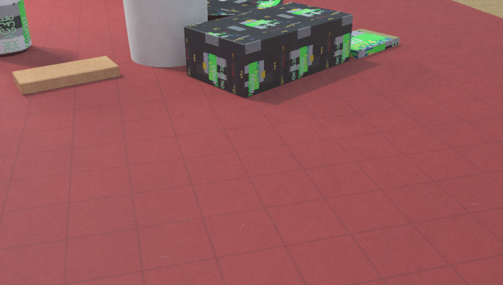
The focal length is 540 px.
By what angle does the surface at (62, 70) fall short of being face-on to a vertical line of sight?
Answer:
0 degrees
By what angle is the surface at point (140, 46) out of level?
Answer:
88 degrees
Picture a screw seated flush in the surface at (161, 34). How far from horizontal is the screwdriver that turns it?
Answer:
2 degrees
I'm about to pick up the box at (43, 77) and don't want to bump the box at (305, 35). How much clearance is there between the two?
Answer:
6.1 cm
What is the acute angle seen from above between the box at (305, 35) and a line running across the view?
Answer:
43 degrees
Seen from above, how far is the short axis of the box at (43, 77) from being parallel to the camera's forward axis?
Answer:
31 degrees
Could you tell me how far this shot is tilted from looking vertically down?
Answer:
63 degrees
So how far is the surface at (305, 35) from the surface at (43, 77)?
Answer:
23.0 cm
